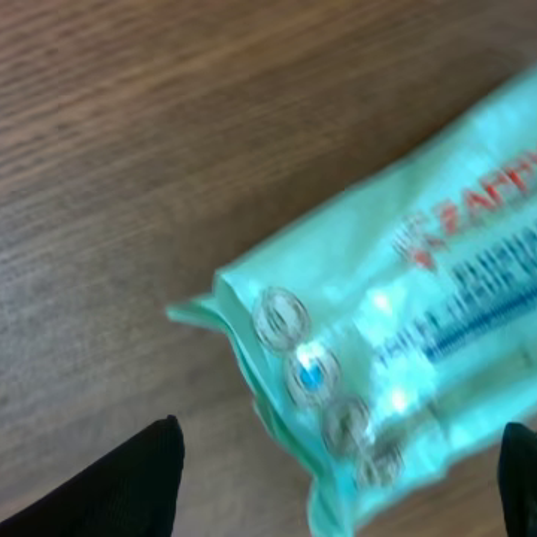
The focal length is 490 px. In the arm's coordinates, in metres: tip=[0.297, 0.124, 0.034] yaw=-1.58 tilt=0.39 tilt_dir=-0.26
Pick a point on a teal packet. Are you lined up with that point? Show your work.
Teal packet: pixel (485, 275)
Spot straight below the gripper: (329, 402)
Offset right in the image ≈ 0.038 m
Offset up in the image ≈ 0.031 m
Image right, in the arm's axes = (cos(yaw), sin(yaw)) = (cos(-1.58), sin(-1.58)) = (-0.009, -1.000)
Image up, in the arm's axes = (-sin(yaw), cos(yaw)) = (1.000, -0.009)
Move = offset right × image right + offset up × image up = 0.038 × (-0.009, -1.000) + 0.031 × (1.000, -0.009) = (0.031, -0.038) m
Goal = tip + move = (0.297, 0.124) + (0.031, -0.038) = (0.328, 0.086) m
Length of the move = √(0.031² + (-0.038)²) = 0.049 m
Lined up (within 0.02 m)? 0.049 ≥ 0.02, so no
